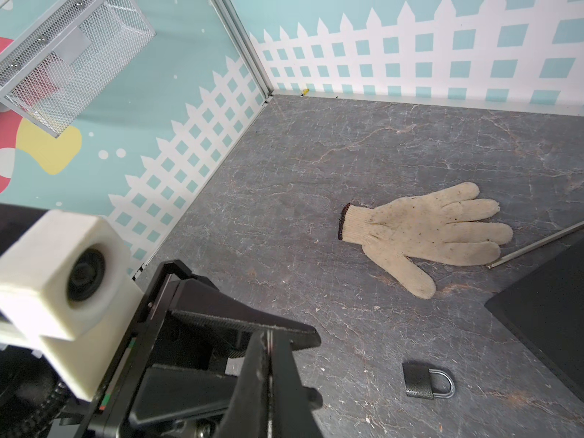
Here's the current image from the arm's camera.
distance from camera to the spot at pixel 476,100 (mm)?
486
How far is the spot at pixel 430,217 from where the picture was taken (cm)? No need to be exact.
39
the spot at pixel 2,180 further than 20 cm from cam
yep
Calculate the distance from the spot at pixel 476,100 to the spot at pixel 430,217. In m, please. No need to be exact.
0.26
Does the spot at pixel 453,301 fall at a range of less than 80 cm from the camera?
yep
